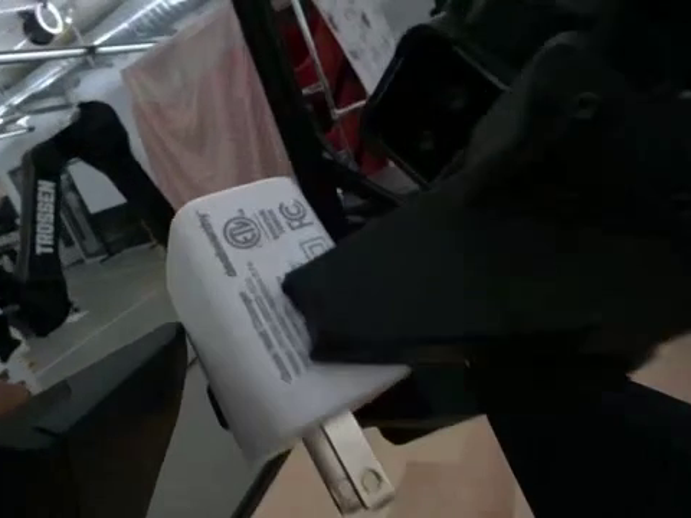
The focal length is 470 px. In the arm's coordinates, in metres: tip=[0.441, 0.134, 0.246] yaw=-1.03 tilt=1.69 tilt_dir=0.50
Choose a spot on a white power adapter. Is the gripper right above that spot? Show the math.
White power adapter: at (256, 324)
Going straight down, the gripper lands at: (329, 340)
Error right in the picture ≈ -0.012 m
Error up in the picture ≈ -0.012 m (as if seen from straight overhead; perspective puts the point's pixel above the landing spot)
Picture right, in the arm's axes = (cos(yaw), sin(yaw)) = (cos(-1.03), sin(-1.03)) = (0.515, -0.857)
Picture up, in the arm's axes = (-sin(yaw), cos(yaw)) = (0.857, 0.515)
Move = error right × picture right + error up × picture up = -0.012 × (0.515, -0.857) + (-0.012) × (0.857, 0.515) = (-0.016, 0.004) m
Target = tip + move = (0.441, 0.134) + (-0.016, 0.004) = (0.425, 0.138) m
Distance to move = √((-0.016)² + 0.004²) = 0.016 m
Lined up (within 0.02 m)? 0.016 < 0.02, so yes
